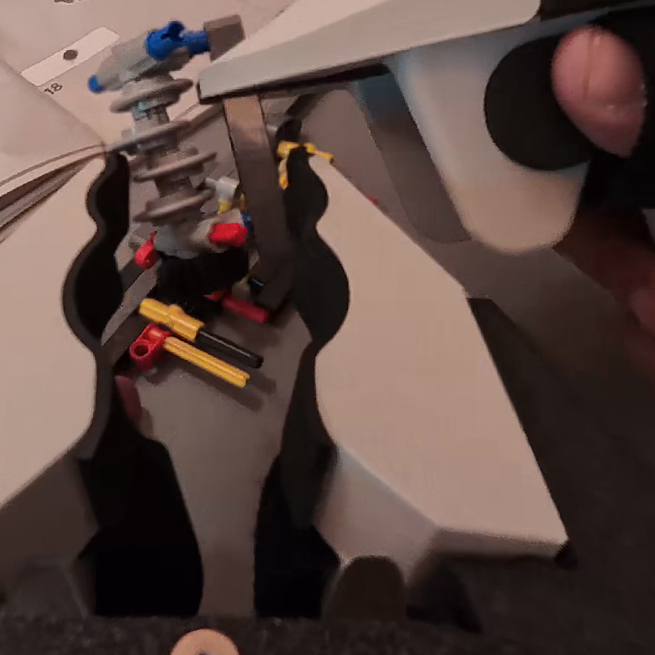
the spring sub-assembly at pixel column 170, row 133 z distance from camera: 12.8 cm.
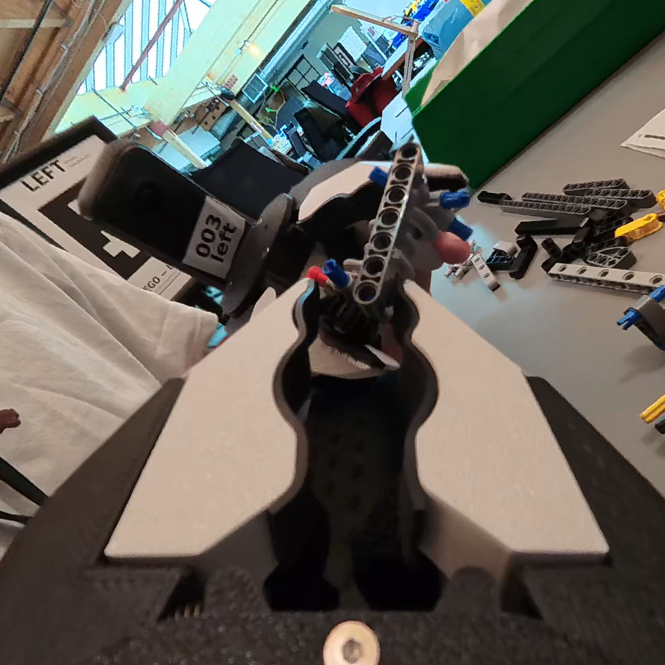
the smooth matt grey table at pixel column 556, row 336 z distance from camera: 25.1 cm.
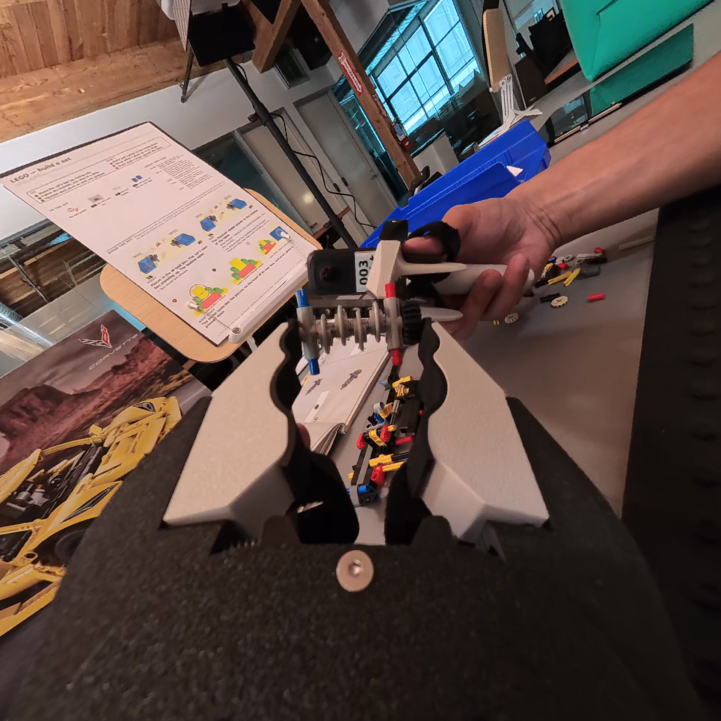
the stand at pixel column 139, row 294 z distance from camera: 48.1 cm.
